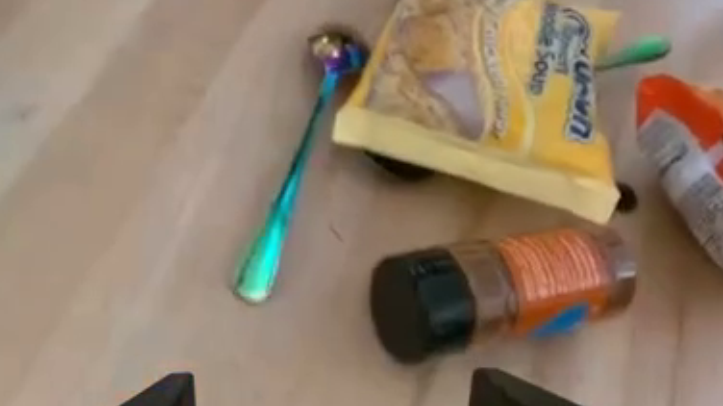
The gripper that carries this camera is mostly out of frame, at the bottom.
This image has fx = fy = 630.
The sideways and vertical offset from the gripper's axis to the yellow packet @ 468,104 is 7.5 centimeters right and 3.5 centimeters up.
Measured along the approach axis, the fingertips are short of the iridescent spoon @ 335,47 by 24.6 centimeters.
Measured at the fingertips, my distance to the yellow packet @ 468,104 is 20.1 centimeters.
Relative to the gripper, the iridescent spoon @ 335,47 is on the right.
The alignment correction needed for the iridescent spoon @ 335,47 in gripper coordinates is 2.2 centimeters right and 6.0 centimeters up.
